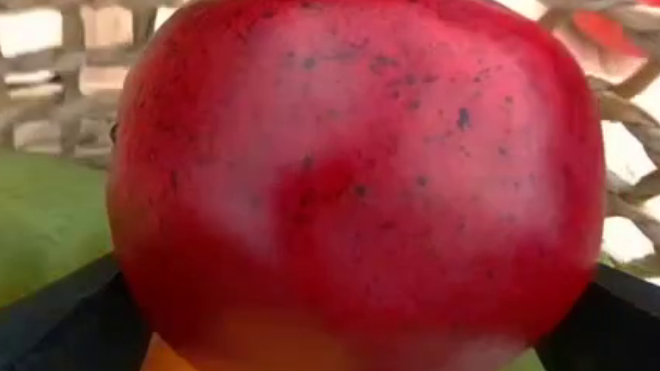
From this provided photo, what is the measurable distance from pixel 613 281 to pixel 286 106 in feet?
0.201

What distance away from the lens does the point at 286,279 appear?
68 millimetres

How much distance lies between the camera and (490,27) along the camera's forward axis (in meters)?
0.070

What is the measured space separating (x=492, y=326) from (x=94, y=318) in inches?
2.28

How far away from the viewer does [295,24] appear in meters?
0.064

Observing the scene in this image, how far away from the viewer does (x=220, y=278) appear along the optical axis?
0.070m

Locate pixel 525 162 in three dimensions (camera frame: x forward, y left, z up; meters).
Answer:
(0.068, -0.025, 0.003)

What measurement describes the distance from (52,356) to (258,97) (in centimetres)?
4.3

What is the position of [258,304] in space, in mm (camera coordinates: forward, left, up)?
(71, 10, -17)

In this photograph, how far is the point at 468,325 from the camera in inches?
2.84

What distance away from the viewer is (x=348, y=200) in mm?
65

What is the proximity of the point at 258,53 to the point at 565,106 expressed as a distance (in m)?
0.043

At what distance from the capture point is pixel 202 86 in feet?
0.217

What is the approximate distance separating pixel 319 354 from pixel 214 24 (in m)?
0.049

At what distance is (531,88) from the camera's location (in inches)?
2.71

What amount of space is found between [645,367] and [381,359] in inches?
1.48

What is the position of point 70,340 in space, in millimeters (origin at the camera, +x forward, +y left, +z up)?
(68, 36, -21)

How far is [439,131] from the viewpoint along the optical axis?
6.5 centimetres
